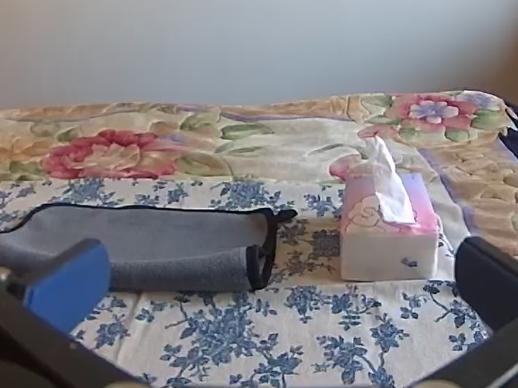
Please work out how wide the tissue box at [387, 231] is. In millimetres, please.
88 mm
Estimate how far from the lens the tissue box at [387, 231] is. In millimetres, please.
444 mm
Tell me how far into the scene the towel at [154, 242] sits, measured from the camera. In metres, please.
0.512 m
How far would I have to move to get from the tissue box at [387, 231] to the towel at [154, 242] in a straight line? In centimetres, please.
23.4 cm
